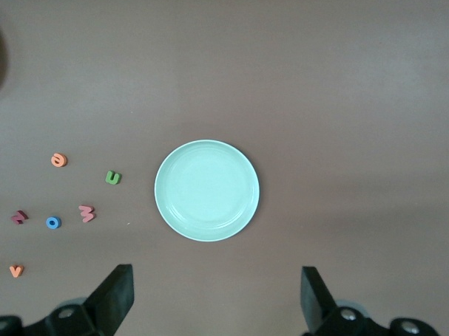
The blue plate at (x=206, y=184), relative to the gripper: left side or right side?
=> Left
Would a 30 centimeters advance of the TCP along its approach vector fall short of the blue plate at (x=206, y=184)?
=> Yes
